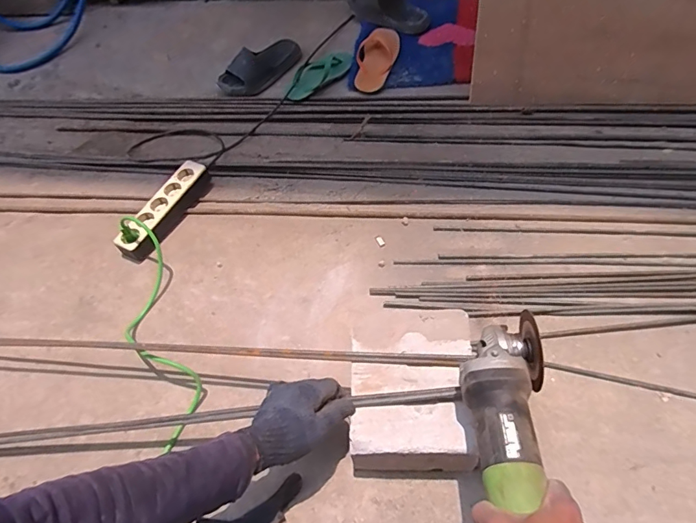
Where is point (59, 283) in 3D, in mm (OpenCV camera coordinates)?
(-579, 44, 886)

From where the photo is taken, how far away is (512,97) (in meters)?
1.118

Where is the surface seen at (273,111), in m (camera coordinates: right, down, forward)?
(-0.199, -0.398, 1.171)

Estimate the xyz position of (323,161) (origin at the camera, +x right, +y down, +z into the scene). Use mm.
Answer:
(-59, -234, 1039)

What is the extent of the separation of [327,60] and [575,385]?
1.037 meters

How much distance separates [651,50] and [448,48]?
0.495m

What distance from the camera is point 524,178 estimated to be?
939 mm

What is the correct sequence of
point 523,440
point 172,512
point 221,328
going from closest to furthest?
point 172,512
point 523,440
point 221,328

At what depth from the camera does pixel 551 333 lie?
71.7 centimetres

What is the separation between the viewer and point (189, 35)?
4.662 feet

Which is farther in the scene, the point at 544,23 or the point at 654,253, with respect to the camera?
the point at 544,23

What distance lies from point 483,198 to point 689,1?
0.639 m

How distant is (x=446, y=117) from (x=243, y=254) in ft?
2.021

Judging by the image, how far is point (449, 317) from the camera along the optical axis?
642 millimetres

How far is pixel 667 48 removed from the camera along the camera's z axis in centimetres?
101.7

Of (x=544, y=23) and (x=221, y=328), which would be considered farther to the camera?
(x=544, y=23)

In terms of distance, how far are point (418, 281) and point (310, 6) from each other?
1125 mm

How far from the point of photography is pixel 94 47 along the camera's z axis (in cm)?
146.7

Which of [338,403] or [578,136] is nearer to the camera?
[338,403]

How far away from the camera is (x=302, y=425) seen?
506 millimetres

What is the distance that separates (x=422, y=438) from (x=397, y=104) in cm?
89.0

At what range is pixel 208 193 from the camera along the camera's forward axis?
3.287ft

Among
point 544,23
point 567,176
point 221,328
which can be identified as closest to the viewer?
point 221,328
